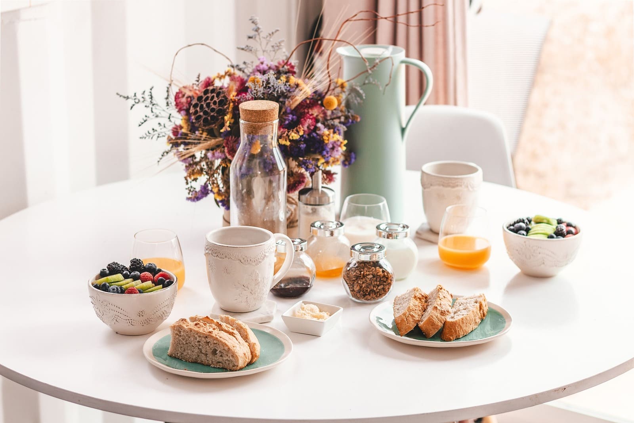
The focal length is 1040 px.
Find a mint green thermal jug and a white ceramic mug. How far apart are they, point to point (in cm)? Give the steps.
Mint green thermal jug: at (380, 124), depth ≈ 161.9 cm
White ceramic mug: at (243, 266), depth ≈ 130.8 cm
Difference in the image plane ≈ 28.0 cm
Depth difference = 161.9 − 130.8 = 31.1 cm
Total distance = √(difference in the image plane² + depth difference²) = √(28.0² + 31.1²) = 41.8 cm
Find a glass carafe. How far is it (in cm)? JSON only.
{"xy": [258, 170], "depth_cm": 145.8}
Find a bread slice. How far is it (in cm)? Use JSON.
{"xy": [209, 343], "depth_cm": 119.6}
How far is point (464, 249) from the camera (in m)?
1.520
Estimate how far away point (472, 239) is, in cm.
152.0
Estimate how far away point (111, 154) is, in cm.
216.9
